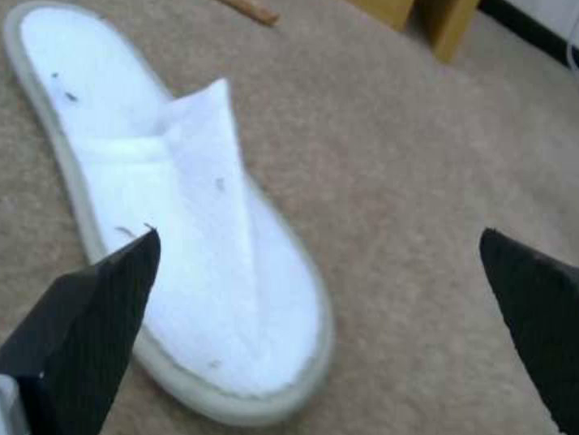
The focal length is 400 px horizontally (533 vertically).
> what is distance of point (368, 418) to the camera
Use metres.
The depth is 0.25 m.
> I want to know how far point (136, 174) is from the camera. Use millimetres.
262 mm, roughly.
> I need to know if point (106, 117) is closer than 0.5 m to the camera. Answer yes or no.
Yes
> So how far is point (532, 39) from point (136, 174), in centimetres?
About 136 cm, straight-line.
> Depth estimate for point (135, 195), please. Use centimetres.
25 cm or so.
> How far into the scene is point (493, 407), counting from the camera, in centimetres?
I'd say 30 cm.
